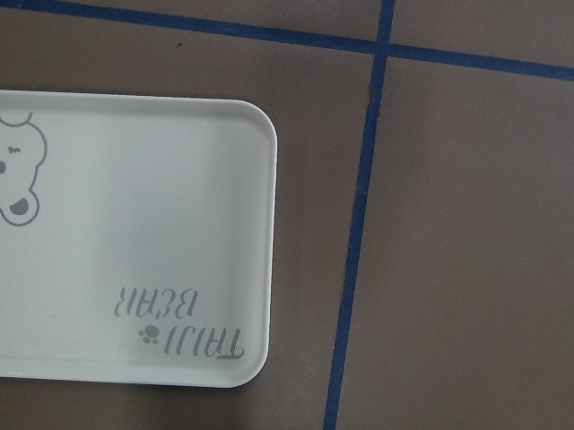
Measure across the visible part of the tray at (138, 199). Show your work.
True size ≈ 22.7 cm
Edges: (127, 382), (139, 97)
Apparent size = sqrt((139 - 127)^2 + (382 - 97)^2) = 285 px
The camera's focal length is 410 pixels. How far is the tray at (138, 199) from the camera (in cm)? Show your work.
Distance from the camera = focal length * true size / apparent size = 410 * 22.7 / 285 = 32.7 cm
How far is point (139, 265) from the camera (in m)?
0.333
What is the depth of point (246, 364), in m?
0.333
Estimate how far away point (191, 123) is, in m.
0.329
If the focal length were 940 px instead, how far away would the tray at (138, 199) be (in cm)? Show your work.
Distance from the camera = focal length * true size / apparent size = 940 * 22.7 / 285 = 74.9 cm
